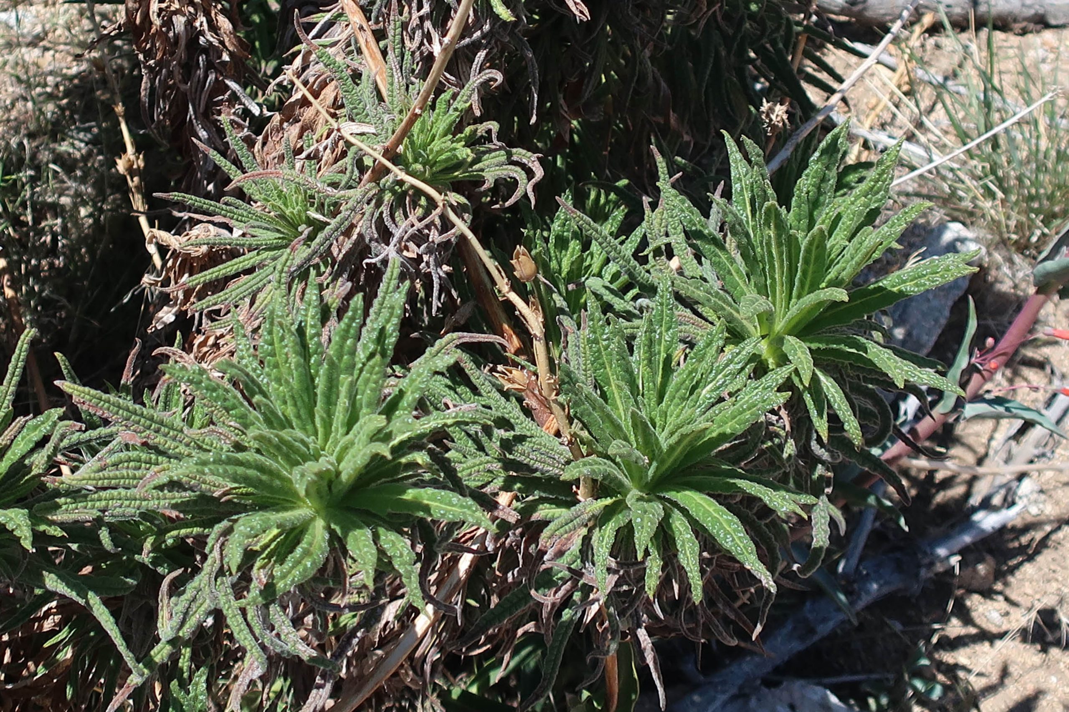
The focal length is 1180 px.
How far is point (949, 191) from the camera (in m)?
1.005
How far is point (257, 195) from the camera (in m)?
0.650
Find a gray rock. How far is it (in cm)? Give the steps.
Position in the image: (938, 300)
Opposite edges: (911, 350), (951, 222)
Span in pixels = √((951 − 911)² + (350 − 222)²) = 134 px
Physical span ≈ 10.5 cm
Depth = focal length × physical span ÷ span in pixels = 1180 × 10.5 ÷ 134 = 92.5 cm
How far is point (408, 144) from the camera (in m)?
0.645
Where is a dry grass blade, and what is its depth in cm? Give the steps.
Position in the image: (976, 140)
Opposite edges: (892, 187), (1057, 93)
Span in pixels = √((1057 − 892)² + (187 − 93)²) = 190 px
Physical span ≈ 12.2 cm
Depth = focal length × physical span ÷ span in pixels = 1180 × 12.2 ÷ 190 = 75.8 cm
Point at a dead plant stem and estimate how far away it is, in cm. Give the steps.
Position in the image: (491, 267)
Opposite edges: (292, 75), (581, 494)
Span in pixels = √((581 − 292)² + (494 − 75)²) = 509 px
Physical span ≈ 27.3 cm
Depth = focal length × physical span ÷ span in pixels = 1180 × 27.3 ÷ 509 = 63.3 cm
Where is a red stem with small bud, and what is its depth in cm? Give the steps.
Position in the image: (977, 378)
Opposite edges: (868, 485), (1058, 284)
Span in pixels = √((1058 − 868)² + (485 − 284)²) = 277 px
Physical span ≈ 17.5 cm
Depth = focal length × physical span ÷ span in pixels = 1180 × 17.5 ÷ 277 = 74.5 cm
